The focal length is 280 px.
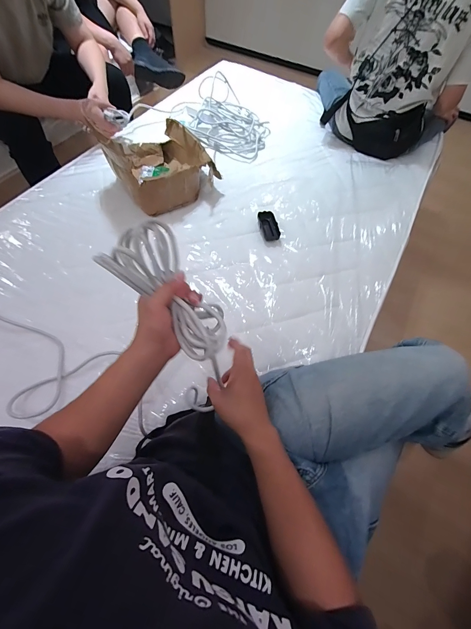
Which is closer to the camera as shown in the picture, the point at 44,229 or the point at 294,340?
the point at 294,340

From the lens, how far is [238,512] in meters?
0.38

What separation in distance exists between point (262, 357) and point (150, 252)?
0.38 metres

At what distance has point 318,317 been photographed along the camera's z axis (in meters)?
0.73

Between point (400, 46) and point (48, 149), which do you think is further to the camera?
point (48, 149)

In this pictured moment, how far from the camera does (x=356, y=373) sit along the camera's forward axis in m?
0.47

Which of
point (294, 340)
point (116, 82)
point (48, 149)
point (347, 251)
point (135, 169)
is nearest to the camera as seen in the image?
point (294, 340)

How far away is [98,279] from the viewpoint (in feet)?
2.96

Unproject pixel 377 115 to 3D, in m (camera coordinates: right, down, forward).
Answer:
(0.517, -0.723, 1.017)

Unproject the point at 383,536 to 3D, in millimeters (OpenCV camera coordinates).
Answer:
(526, 786, 994)

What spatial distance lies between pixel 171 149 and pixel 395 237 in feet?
2.70

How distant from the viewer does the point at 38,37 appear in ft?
3.43

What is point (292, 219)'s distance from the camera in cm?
89.4

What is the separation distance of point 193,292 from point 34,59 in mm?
1351

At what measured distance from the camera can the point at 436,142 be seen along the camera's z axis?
1237mm

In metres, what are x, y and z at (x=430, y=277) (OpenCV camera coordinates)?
(1.014, -0.194, 1.460)

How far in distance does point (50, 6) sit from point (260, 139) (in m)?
0.90

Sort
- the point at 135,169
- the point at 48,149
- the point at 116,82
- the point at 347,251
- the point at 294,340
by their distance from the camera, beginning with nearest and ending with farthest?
the point at 294,340 → the point at 347,251 → the point at 135,169 → the point at 48,149 → the point at 116,82

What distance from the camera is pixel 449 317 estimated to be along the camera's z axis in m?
1.37

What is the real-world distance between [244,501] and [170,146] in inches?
42.53

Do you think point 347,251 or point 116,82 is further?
point 116,82

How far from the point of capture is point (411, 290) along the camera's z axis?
4.716ft

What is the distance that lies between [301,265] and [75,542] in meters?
0.76
